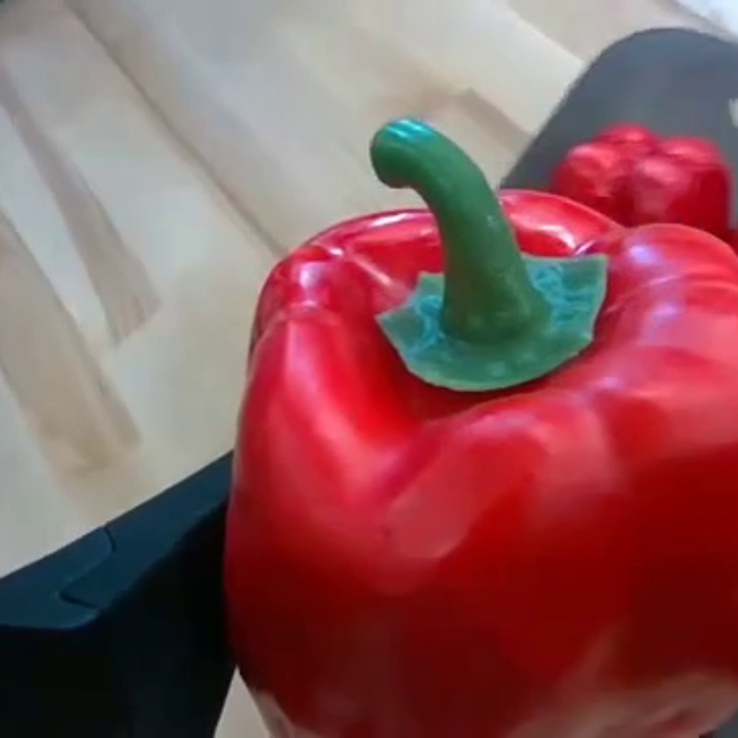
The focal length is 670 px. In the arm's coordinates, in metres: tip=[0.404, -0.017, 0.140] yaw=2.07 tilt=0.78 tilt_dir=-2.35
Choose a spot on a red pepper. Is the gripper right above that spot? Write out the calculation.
Red pepper: pixel (513, 462)
Going straight down, the gripper lands at: (496, 481)
Gap right in the image ≈ 0.010 m
Gap up in the image ≈ -0.009 m, ignoring height (the point only appears above the landing spot because of the viewpoint)
Image right, in the arm's axes = (cos(yaw), sin(yaw)) = (cos(2.07), sin(2.07)) = (-0.479, 0.878)
Image up, in the arm's axes = (-sin(yaw), cos(yaw)) = (-0.878, -0.479)
Move = gap right × image right + gap up × image up = 0.010 × (-0.479, 0.878) + (-0.009) × (-0.878, -0.479) = (0.003, 0.013) m
Target = tip + move = (0.404, -0.017) + (0.003, 0.013) = (0.407, -0.004) m
Distance to move = √(0.003² + 0.013²) = 0.013 m
Lined up (within 0.02 m)? 0.013 < 0.02, so yes
